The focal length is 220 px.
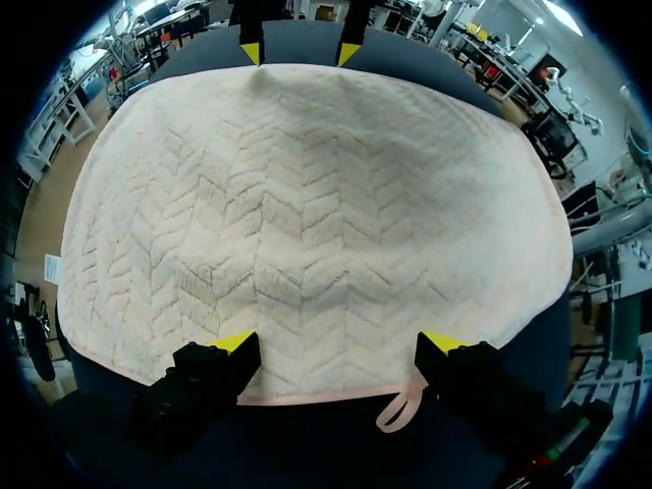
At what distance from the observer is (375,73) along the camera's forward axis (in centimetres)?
20.2

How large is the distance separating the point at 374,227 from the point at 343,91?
15.5cm

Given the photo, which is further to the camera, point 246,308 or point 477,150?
point 477,150

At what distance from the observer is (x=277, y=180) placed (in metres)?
0.13

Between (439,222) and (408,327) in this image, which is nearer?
(408,327)

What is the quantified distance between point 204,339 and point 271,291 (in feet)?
0.16

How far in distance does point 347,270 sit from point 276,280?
4.1cm

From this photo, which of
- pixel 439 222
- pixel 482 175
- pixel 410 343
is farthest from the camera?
pixel 482 175

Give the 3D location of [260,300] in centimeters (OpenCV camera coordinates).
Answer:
(-4.0, 2.6, 11.1)

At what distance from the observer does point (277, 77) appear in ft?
0.56

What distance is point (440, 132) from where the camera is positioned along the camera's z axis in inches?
7.36

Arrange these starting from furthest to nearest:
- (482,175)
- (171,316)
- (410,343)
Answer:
(482,175), (410,343), (171,316)

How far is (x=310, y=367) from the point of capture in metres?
0.11

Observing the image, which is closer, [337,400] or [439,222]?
[337,400]

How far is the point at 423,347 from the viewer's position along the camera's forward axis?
10.4 cm

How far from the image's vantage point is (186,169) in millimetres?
124

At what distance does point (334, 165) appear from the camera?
0.480ft

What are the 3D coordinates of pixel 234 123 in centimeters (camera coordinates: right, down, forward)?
(-8.2, -10.7, 14.3)

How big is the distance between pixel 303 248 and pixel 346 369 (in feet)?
0.25

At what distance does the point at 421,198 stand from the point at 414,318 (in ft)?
0.29

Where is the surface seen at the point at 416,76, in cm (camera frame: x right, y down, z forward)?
(12.3, -26.2, 22.6)

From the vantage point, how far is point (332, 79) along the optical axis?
7.12 inches

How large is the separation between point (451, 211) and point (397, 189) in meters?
0.05
